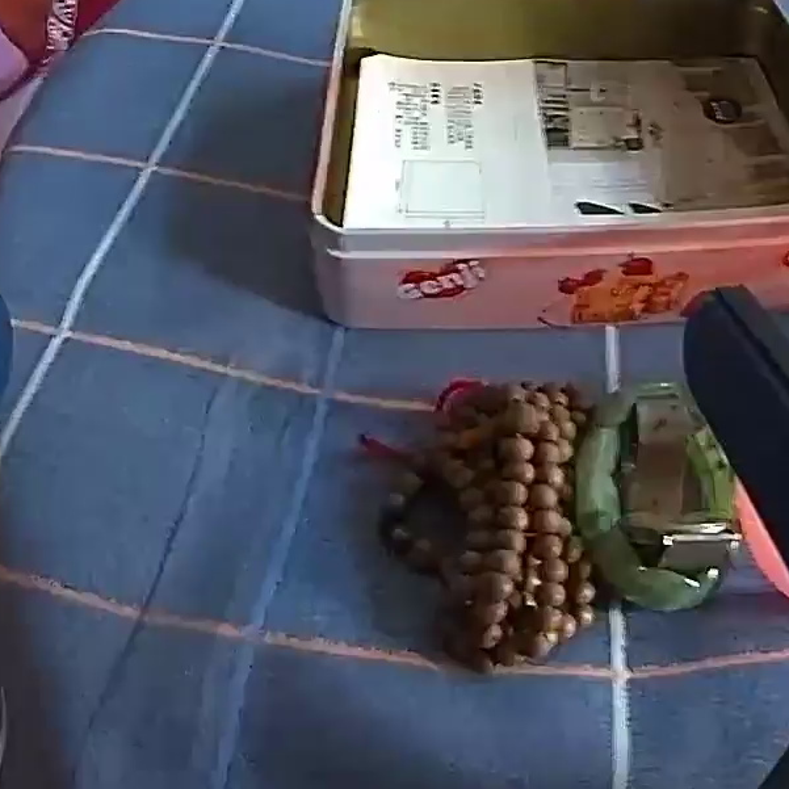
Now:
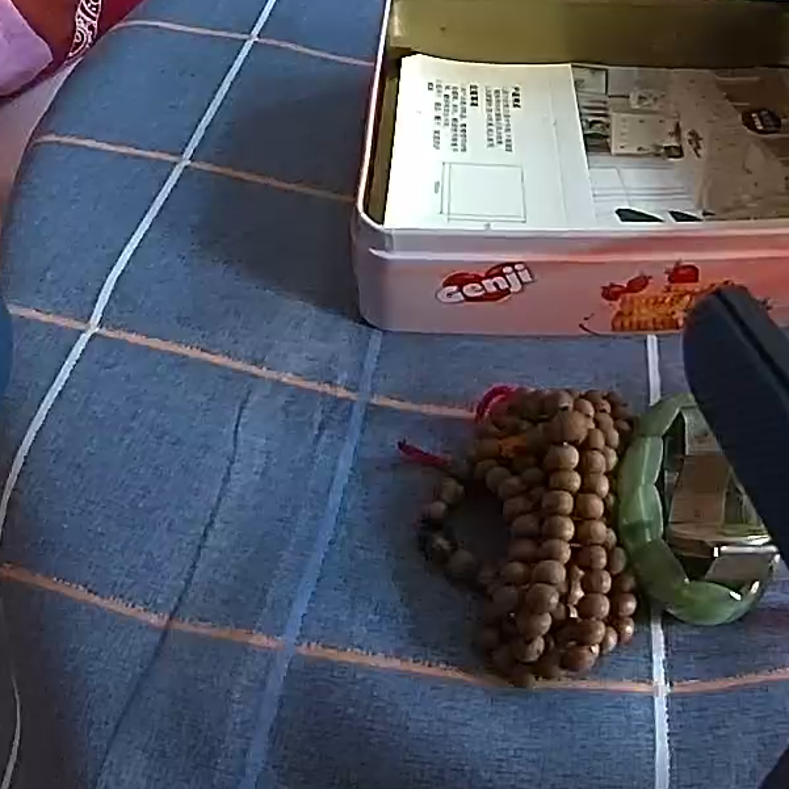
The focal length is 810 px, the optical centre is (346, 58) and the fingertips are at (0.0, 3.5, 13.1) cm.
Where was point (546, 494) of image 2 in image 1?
[499, 485]
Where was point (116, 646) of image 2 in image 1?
[91, 640]
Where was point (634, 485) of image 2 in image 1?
[590, 475]
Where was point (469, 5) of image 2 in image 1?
[427, 5]
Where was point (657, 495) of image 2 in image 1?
[612, 485]
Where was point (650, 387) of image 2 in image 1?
[608, 378]
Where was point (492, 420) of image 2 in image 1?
[451, 413]
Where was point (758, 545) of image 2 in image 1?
[712, 533]
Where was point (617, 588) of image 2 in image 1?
[574, 576]
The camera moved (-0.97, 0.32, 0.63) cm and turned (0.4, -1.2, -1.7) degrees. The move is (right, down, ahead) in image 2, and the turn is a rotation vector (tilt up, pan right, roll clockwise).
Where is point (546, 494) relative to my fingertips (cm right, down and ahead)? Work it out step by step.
Same point in image 1: (499, 485)
Lens distortion: too large to triangulate
Depth by eye ~ 17.3 cm
Right of the camera ~ 4.9 cm
Down from the camera ~ 10.7 cm
Offset = (right, down, depth) - fingertips = (4.9, 10.7, 17.3) - (0.0, 3.5, 13.1) = (4.9, 7.2, 4.2) cm
Would closing now pinch that exact spot? no
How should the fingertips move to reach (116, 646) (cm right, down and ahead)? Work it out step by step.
Same point in image 1: (91, 640)
Lens distortion: too large to triangulate
Depth by eye ~ 15.1 cm
Right of the camera ~ -5.5 cm
Down from the camera ~ 14.1 cm
Offset = (right, down, depth) - fingertips = (-5.5, 14.1, 15.1) - (0.0, 3.5, 13.1) = (-5.5, 10.6, 2.0) cm
Would closing now pinch that exact spot? no
